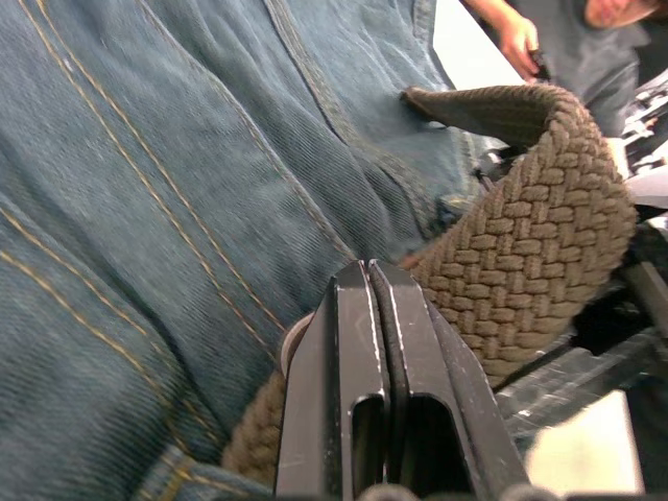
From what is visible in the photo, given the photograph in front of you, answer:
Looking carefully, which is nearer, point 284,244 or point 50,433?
point 50,433

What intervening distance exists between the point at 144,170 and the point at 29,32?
43 mm

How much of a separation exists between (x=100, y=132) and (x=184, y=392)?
2.62 inches

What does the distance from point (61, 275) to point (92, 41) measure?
0.070m

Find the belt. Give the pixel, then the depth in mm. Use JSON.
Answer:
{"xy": [544, 231], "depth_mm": 91}

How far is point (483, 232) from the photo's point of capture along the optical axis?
3.72 inches

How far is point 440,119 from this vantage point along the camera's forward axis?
181mm

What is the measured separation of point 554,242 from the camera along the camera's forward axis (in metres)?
0.091

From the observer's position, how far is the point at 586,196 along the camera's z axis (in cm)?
9.6

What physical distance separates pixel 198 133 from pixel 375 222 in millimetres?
60

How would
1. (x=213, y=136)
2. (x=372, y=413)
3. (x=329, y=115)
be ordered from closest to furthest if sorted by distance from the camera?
(x=372, y=413) → (x=213, y=136) → (x=329, y=115)

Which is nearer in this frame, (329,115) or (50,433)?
(50,433)

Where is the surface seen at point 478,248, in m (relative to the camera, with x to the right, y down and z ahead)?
(0.033, 0.000, 0.094)

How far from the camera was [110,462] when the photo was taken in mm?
72

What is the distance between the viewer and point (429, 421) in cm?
6.1

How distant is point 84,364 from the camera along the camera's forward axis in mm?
76

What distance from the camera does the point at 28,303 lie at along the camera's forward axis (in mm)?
75

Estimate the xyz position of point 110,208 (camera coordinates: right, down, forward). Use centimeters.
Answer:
(-5.1, -0.9, 9.3)
